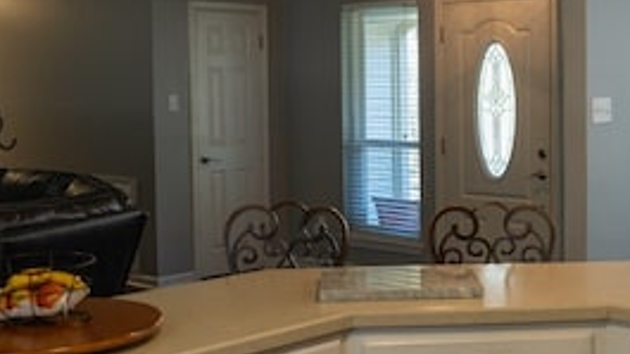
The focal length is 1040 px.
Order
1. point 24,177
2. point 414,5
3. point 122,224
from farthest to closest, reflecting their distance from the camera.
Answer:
point 414,5
point 24,177
point 122,224

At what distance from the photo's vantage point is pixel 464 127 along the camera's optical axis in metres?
6.76

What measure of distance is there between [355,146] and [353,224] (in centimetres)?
59

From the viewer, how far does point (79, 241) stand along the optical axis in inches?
176

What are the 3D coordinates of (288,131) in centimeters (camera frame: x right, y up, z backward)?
(-19, 36, -829)

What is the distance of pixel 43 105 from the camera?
8425 millimetres

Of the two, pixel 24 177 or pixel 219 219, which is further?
pixel 219 219

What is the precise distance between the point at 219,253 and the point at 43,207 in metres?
3.37

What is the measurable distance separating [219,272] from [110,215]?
10.6ft

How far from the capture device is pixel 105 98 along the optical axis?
7.80 m

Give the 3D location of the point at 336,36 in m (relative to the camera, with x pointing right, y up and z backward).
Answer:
(0.16, 1.04, -7.77)

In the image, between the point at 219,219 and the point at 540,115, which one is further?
the point at 219,219

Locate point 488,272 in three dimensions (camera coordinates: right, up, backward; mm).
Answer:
(482, -266, -2860)

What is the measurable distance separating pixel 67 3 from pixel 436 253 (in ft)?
15.9

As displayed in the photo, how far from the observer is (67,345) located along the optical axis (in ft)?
6.99

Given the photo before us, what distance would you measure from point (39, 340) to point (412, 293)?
86cm

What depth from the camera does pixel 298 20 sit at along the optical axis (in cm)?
809

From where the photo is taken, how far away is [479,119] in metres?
6.67

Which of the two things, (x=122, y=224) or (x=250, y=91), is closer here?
(x=122, y=224)

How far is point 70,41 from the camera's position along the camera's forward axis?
26.6ft

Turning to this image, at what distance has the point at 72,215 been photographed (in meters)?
4.55

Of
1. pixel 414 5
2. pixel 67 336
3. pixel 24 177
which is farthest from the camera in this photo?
pixel 414 5

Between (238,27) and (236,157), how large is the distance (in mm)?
976
